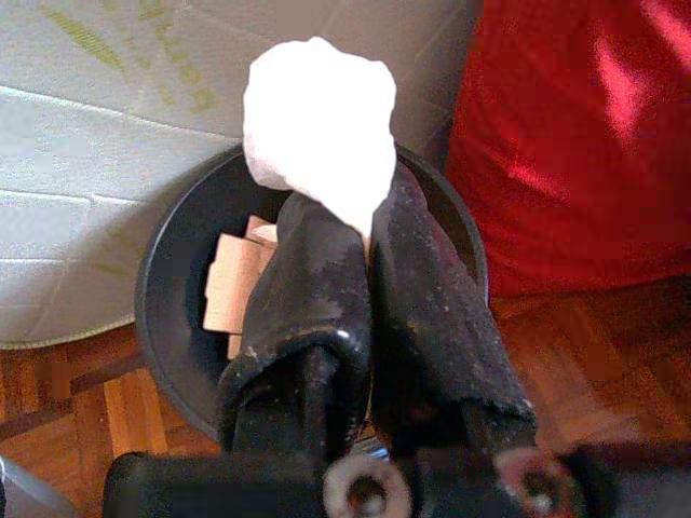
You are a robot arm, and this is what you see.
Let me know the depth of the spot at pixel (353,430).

about 6.2 centimetres

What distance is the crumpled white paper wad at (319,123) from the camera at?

about 7.0 centimetres

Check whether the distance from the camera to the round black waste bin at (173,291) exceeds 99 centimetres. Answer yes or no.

no

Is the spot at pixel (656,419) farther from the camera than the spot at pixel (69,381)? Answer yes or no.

no

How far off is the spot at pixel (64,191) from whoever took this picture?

about 39.7 centimetres

